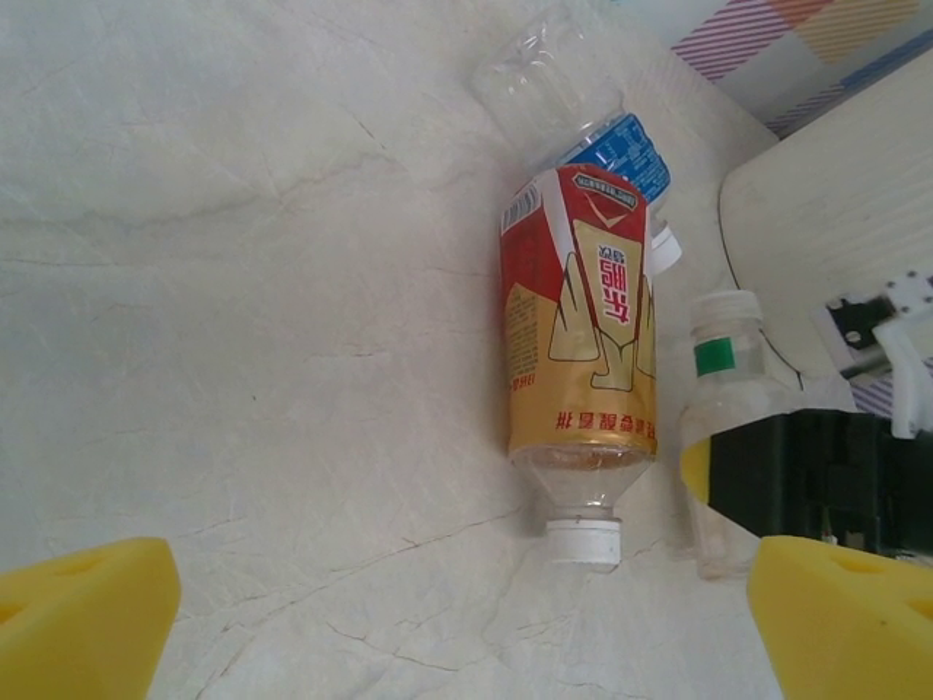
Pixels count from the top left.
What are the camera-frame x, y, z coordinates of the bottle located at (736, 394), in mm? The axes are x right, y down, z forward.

[146, 22, 298]

